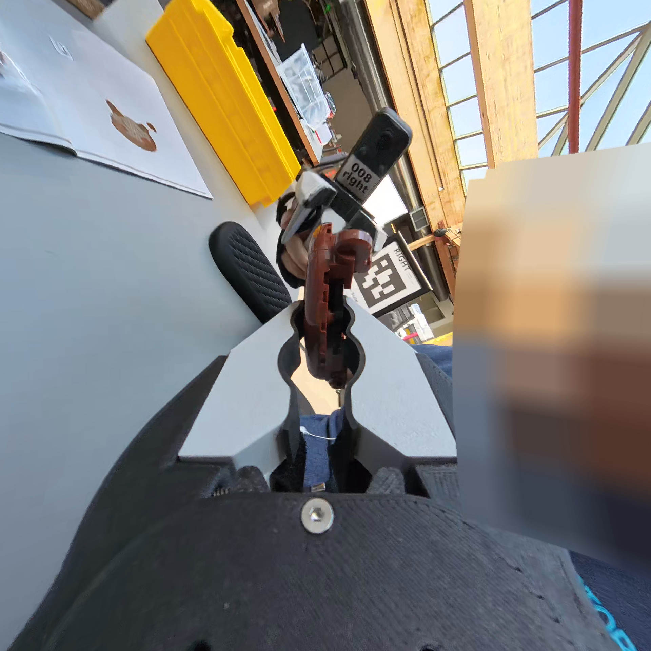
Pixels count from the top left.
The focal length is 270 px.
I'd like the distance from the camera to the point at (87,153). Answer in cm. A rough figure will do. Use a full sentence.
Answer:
From where the picture was taken, the point at (87,153) is about 24 centimeters away.
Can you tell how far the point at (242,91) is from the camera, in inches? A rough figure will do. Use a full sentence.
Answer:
The point at (242,91) is at a depth of 17 inches.
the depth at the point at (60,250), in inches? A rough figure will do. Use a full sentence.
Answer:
From where the picture was taken, the point at (60,250) is about 7 inches away.
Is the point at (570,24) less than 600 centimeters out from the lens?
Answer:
yes
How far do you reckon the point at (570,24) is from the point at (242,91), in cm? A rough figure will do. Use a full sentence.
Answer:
The point at (242,91) lies at a distance from the point at (570,24) of about 505 centimeters.
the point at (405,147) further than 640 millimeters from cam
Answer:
no
